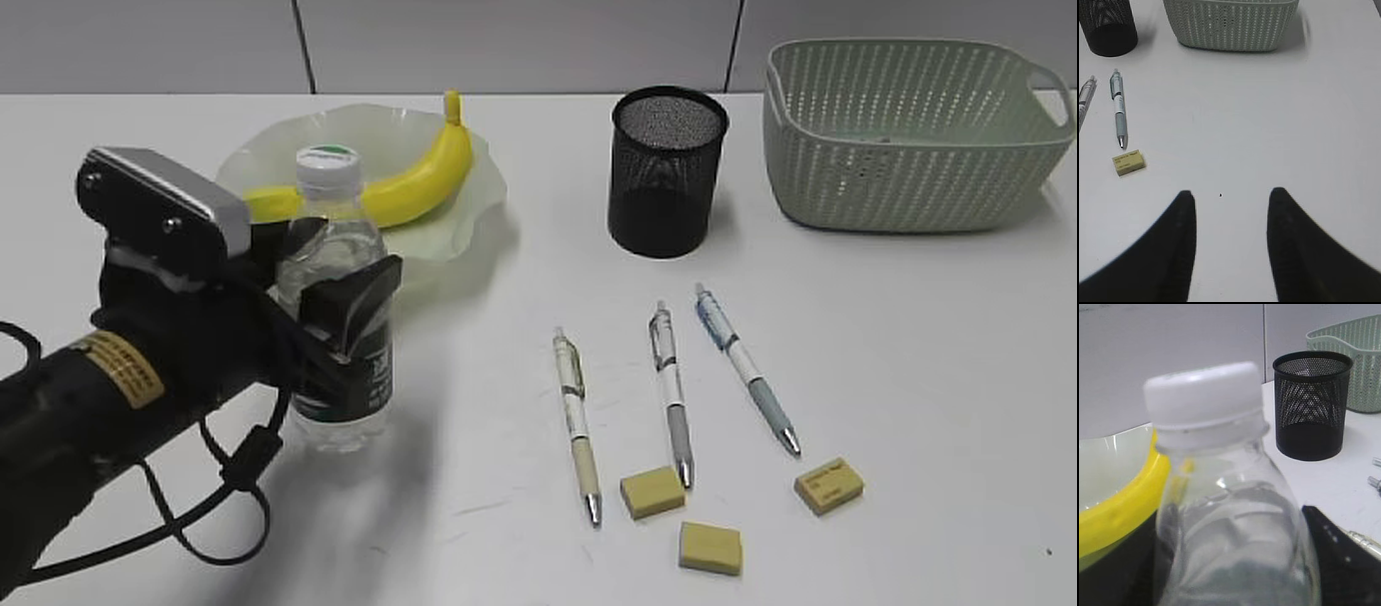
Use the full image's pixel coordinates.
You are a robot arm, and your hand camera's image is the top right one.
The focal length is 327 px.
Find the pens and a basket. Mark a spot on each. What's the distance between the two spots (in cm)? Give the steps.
Pens: at (1118, 107), depth ≈ 43.4 cm
Basket: at (1231, 24), depth ≈ 47.0 cm
Offset across the image ≈ 19.4 cm
Depth offset = 47.0 − 43.4 = 3.6 cm
Distance = √(offset across the image² + depth offset²) = √(19.4² + 3.6²) = 19.7 cm
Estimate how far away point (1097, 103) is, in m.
0.44
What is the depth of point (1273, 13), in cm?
45.7
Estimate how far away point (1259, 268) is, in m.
0.33
